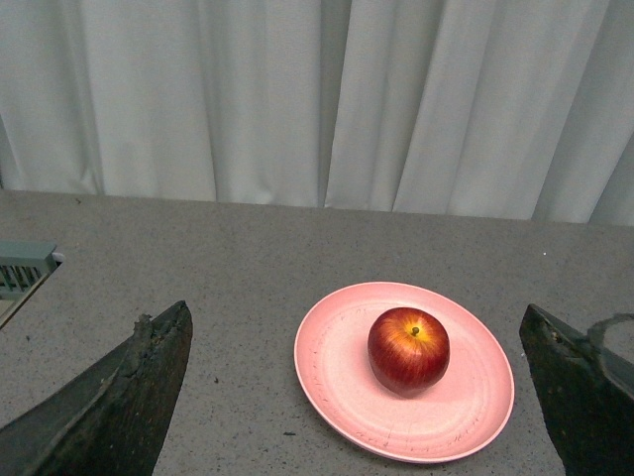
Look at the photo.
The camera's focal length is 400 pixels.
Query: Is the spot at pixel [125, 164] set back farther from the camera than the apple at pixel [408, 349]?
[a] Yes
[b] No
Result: a
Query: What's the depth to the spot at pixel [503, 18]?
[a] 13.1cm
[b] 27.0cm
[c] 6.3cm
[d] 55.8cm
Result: d
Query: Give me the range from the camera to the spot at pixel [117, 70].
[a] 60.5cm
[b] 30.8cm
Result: a
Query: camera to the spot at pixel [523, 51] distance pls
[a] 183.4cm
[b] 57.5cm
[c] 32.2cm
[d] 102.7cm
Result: b
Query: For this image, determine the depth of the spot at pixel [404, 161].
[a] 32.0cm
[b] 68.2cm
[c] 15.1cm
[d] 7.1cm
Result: b
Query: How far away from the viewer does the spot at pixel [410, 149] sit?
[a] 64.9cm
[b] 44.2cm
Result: a
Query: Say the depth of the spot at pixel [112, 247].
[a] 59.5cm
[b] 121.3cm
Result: a
